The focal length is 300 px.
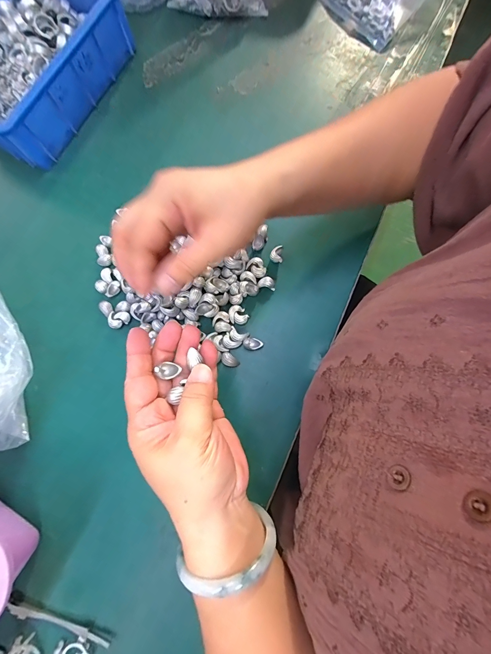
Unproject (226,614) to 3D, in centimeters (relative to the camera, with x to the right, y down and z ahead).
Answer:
(-1.2, 17.7, 18.4)

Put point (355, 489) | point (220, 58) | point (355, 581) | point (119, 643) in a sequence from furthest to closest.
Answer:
point (220, 58)
point (119, 643)
point (355, 489)
point (355, 581)

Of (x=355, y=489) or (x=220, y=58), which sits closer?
(x=355, y=489)

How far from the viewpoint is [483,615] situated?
0.117m

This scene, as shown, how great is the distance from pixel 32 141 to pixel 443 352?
462 mm

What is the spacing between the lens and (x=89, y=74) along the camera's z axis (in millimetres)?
370

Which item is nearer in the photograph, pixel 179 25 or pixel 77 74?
pixel 77 74

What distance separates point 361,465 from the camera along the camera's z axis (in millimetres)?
177

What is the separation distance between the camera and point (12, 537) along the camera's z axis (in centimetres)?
24.0

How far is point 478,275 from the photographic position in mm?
166

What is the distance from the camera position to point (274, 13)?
1.350 feet

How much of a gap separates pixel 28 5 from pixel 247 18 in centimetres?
27.3

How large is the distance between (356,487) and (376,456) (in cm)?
2.2

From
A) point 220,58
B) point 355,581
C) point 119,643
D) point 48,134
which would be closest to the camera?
point 355,581

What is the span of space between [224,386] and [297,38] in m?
0.467

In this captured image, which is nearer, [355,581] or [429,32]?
[355,581]

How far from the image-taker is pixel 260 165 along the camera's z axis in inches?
8.05

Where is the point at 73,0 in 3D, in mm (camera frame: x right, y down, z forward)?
(-221, -422, 386)

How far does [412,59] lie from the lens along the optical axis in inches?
15.08

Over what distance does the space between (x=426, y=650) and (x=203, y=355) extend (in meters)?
0.184

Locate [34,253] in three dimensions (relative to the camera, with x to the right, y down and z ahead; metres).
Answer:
(-0.251, -0.088, 0.355)

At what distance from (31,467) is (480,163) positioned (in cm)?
46.7

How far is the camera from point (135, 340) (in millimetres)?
218
